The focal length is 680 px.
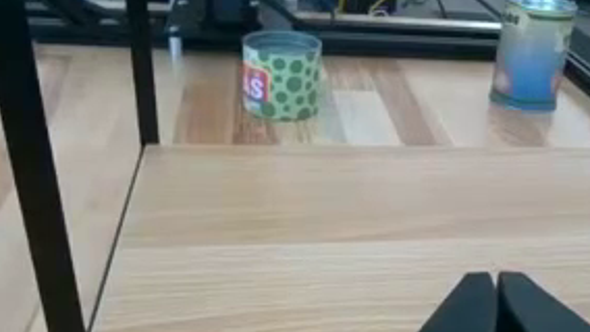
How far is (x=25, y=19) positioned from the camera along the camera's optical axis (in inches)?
7.30

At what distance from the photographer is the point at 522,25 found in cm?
60.9

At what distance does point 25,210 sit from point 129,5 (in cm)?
20.1

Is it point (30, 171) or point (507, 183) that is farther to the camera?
point (507, 183)

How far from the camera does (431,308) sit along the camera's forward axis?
0.29 m

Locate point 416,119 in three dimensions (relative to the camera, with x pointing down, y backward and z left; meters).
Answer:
(-0.042, -0.598, -0.110)

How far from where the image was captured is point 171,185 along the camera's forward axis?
0.38 m

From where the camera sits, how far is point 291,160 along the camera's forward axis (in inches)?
16.07

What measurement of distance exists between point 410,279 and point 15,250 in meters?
0.23

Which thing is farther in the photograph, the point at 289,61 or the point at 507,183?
the point at 289,61

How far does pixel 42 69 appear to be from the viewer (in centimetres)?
66.7

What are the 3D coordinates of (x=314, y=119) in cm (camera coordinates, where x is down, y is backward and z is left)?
(-4.0, -58.8, -1.9)

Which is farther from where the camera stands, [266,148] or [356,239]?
[266,148]

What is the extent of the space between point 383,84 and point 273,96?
0.15 meters

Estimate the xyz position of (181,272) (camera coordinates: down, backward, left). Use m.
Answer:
(0.047, -0.307, 0.048)

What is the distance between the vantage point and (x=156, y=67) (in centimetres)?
68.8

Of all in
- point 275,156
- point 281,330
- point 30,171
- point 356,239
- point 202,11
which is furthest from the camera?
point 202,11

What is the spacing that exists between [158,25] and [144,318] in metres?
0.52

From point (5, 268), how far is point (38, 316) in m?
0.05

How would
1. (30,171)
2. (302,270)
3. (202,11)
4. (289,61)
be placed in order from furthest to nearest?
(202,11) > (289,61) > (302,270) > (30,171)

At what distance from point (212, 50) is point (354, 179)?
0.39 m

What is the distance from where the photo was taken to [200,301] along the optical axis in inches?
11.38

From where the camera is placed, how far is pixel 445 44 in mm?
765
